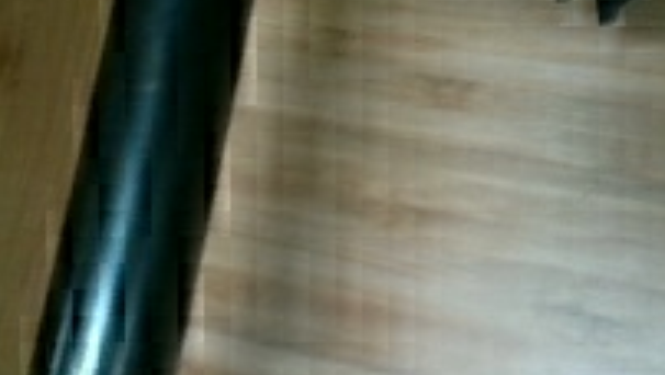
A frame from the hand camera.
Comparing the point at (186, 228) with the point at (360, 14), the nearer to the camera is the point at (186, 228).
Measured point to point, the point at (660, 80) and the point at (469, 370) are 7.1 centimeters apart.
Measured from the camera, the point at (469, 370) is 20.7 centimeters away.
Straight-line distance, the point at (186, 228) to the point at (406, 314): 7.0 centimeters.
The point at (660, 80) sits 20.3 centimeters from the camera.
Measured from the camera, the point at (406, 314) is 21.3 centimeters away.
